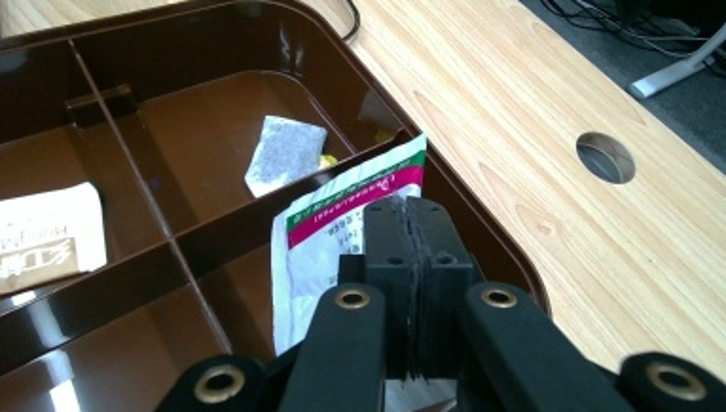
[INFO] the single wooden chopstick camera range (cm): not in the image
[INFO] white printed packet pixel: (27,240)
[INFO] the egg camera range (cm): not in view
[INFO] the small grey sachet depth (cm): 24.7
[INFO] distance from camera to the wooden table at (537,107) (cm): 33.2
